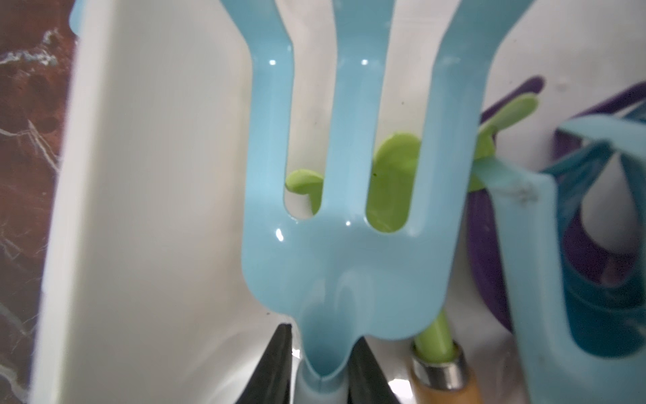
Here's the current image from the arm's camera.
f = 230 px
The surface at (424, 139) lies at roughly 6.3 centimetres from the camera.
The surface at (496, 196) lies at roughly 6.0 centimetres from the camera.
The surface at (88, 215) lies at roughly 4.4 centimetres from the camera.
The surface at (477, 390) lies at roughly 8.1 centimetres from the camera.
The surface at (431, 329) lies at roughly 8.3 centimetres from the camera.
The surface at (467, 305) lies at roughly 9.5 centimetres from the camera.
